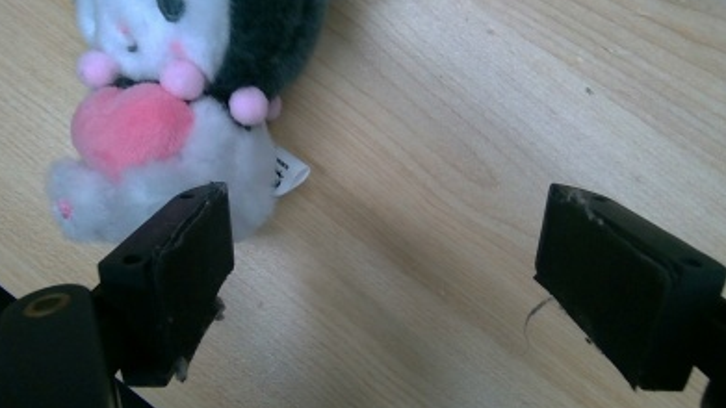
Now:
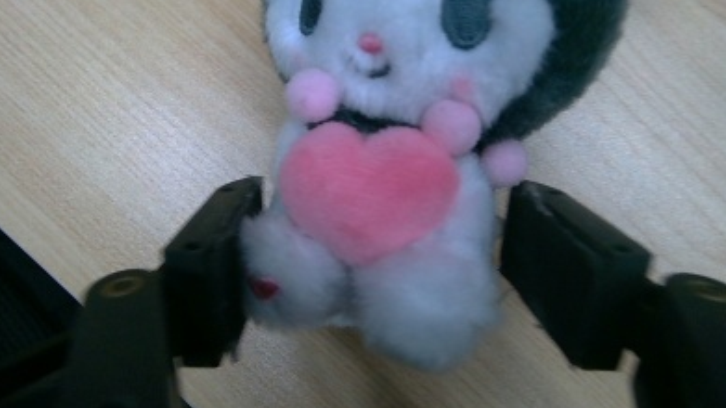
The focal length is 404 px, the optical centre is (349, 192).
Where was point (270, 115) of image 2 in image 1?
hidden
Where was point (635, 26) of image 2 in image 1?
[405, 6]
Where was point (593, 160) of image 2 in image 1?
[382, 113]
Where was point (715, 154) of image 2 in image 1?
[474, 101]
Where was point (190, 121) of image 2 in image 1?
[60, 107]
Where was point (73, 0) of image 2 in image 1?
out of view
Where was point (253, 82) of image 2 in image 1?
hidden
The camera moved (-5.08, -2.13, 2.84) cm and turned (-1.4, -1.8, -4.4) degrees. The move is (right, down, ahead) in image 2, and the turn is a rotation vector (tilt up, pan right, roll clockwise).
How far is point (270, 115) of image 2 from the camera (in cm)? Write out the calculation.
Match in image 1: hidden, so can't triangulate
Depth ≈ 12.0 cm
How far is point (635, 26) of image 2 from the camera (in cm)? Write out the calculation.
Match in image 1: (405, 6)
Lens distortion: small
Corrected for the turn = (405, 6) rotated by (1.4, 1.8, 4.4) degrees = (433, -2)
Disparity in x = 433 - 635 = -202 px
Pixels from centre = 433 - 349 = 84 px
Depth = (focal length × move right - pixels from centre × move ahead) / disparity = (404 × (-5.08) - 84 × 2.84) / (-202) = (-2052.32 - 238.56) / (-202) = -2290.88 / (-202) = 11.3 cm
